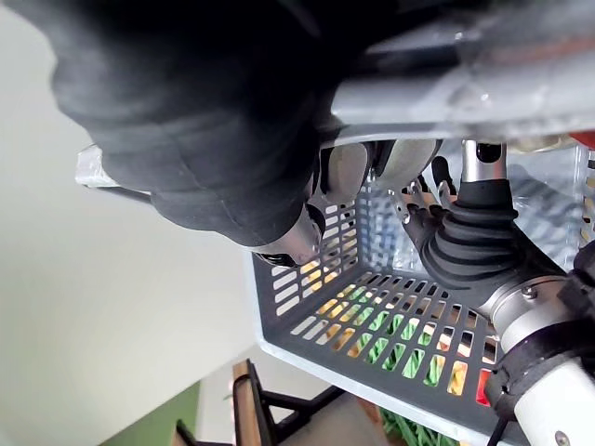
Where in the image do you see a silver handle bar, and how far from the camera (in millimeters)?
(465, 88), 56 millimeters

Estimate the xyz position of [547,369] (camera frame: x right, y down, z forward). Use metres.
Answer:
(0.128, 0.068, 0.137)

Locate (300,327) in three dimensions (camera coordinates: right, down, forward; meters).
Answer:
(0.014, 0.121, 0.361)

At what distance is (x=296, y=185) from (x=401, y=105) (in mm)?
30

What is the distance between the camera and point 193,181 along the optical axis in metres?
0.06

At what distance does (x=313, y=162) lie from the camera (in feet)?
0.25

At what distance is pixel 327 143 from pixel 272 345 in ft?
0.99

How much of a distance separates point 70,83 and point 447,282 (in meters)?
0.22

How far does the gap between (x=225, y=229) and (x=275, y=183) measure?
2.0 cm

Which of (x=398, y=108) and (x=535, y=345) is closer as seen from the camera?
(x=398, y=108)

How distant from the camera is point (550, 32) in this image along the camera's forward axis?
0.156 ft

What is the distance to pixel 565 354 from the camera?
5.29 inches

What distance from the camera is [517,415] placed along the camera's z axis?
0.489 ft

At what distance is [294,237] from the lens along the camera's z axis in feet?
0.33

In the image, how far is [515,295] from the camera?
16.9 centimetres

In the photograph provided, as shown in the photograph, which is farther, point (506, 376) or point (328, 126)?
point (506, 376)

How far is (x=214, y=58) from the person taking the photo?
0.150 ft

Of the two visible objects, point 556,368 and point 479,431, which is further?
point 479,431
